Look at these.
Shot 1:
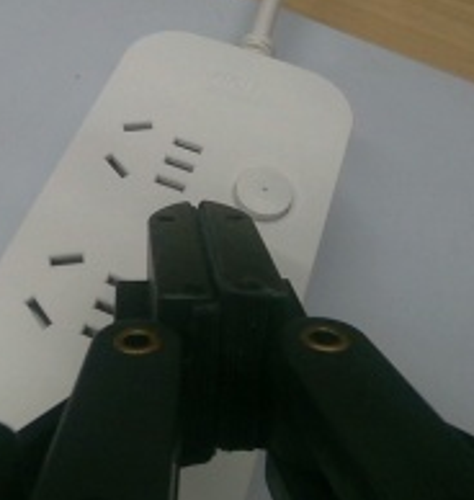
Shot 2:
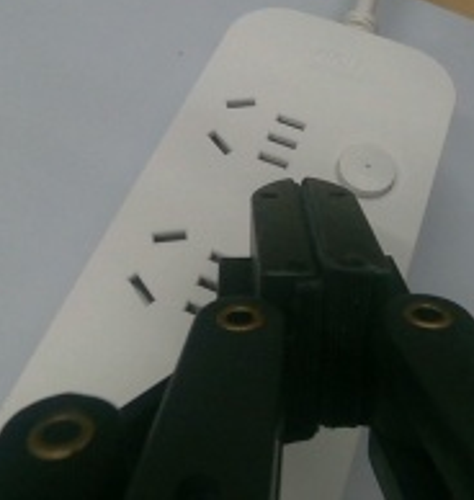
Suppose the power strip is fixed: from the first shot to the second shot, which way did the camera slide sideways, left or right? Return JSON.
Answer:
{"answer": "left"}
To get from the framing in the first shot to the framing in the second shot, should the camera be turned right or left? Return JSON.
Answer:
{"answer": "left"}
